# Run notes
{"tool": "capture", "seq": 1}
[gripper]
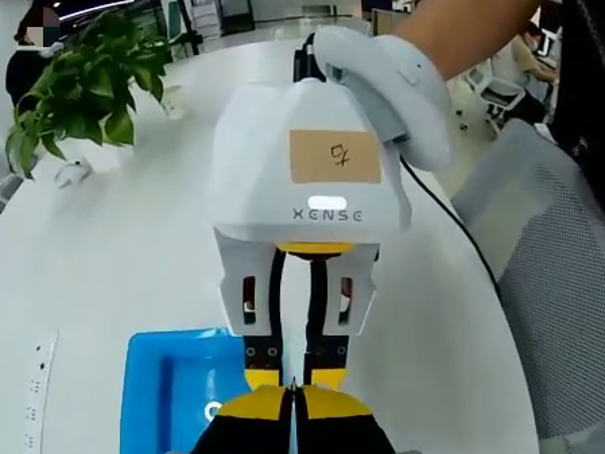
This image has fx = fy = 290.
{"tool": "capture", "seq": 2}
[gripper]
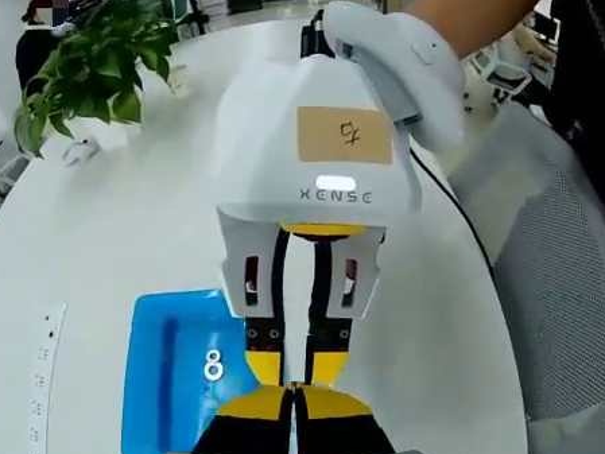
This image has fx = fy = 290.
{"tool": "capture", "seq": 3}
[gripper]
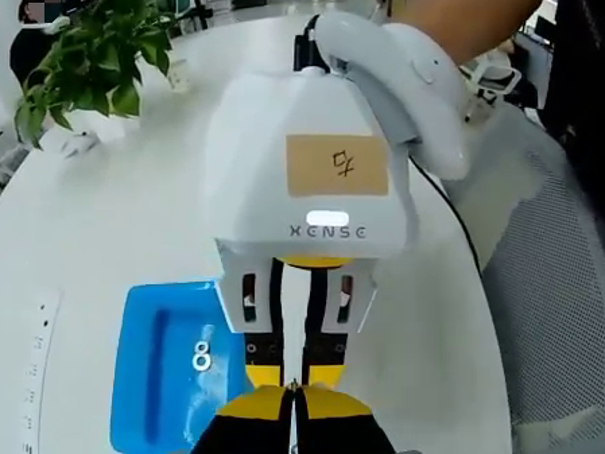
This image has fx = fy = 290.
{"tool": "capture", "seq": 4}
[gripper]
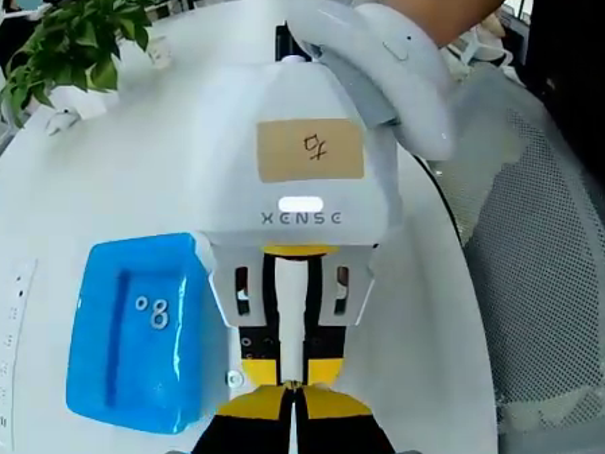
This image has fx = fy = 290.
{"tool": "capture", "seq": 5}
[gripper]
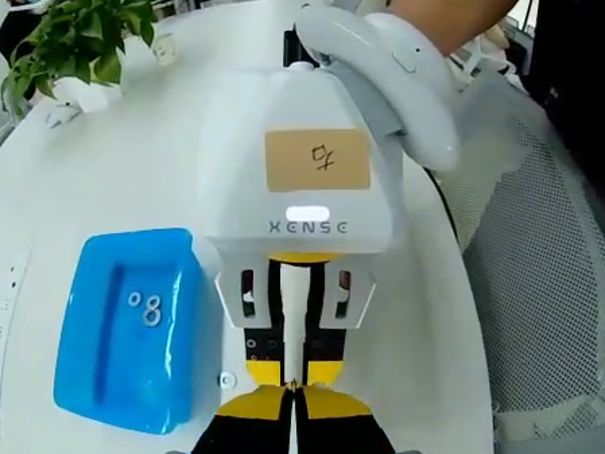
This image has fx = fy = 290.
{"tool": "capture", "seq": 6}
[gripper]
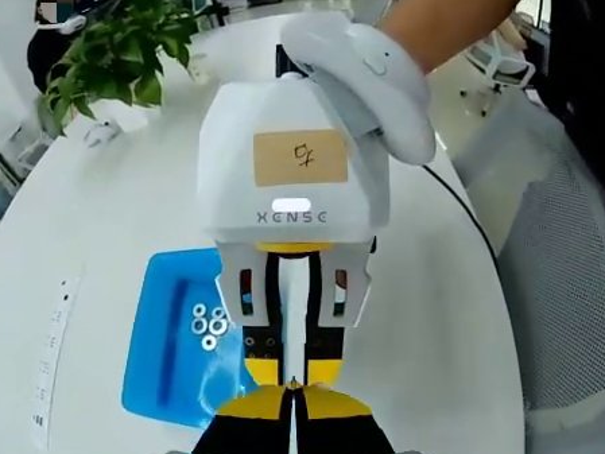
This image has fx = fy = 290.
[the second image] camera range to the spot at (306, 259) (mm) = 317
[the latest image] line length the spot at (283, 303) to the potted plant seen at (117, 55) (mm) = 517
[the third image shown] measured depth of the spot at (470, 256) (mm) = 307
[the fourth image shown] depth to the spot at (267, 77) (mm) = 72
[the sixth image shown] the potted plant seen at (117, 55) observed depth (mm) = 370
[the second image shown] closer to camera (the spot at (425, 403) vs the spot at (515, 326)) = spot at (425, 403)
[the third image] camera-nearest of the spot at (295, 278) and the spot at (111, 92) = spot at (295, 278)
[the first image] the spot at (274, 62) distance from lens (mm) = 955
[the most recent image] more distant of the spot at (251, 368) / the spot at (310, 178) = spot at (251, 368)
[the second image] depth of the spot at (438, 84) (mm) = 72
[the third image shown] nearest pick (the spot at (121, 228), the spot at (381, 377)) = spot at (381, 377)
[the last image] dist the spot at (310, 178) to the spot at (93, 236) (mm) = 465
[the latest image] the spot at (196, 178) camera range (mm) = 427
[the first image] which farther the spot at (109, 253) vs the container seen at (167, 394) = spot at (109, 253)
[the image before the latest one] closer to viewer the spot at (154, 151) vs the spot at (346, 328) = spot at (346, 328)
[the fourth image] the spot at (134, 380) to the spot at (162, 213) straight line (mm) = 196
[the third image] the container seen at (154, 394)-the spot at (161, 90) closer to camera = container seen at (154, 394)
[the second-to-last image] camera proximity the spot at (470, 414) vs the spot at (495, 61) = spot at (470, 414)
